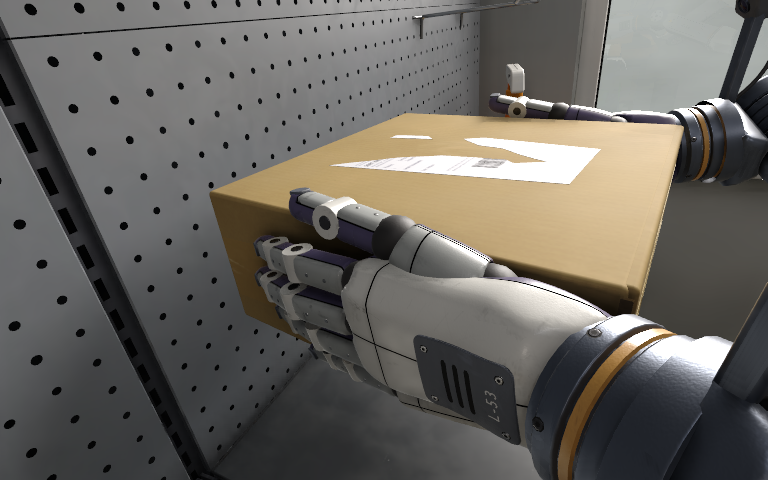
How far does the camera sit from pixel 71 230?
291 mm

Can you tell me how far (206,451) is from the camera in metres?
0.366

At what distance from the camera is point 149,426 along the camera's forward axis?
1.023ft

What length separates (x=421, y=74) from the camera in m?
0.667

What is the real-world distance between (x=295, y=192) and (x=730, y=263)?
1.244 metres

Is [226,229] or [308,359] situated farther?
[308,359]

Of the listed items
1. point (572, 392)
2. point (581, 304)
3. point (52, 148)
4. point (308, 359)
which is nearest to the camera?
point (572, 392)

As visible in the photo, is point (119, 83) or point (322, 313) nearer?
point (322, 313)

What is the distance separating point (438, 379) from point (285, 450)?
27.9 cm

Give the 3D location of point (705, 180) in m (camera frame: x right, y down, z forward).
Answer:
(0.270, -0.050, 0.351)

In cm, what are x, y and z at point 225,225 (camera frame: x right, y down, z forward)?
(-10.5, -1.0, 27.7)

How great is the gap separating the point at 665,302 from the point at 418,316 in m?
1.280

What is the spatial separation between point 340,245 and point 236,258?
10.6 cm

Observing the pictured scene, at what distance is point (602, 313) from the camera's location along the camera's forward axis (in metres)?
0.130

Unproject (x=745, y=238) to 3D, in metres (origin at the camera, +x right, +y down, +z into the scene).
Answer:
(0.872, -0.004, 1.007)

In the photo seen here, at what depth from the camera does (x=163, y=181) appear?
0.295 meters

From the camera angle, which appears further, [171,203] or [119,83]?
[171,203]

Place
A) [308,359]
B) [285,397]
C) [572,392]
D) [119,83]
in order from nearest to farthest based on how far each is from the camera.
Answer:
[572,392] < [119,83] < [285,397] < [308,359]

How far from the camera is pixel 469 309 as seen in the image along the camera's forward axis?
0.141 metres

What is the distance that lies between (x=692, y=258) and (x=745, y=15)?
0.968m

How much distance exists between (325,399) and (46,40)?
35.3cm

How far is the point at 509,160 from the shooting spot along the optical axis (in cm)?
27.3

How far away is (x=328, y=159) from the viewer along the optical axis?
0.312 m
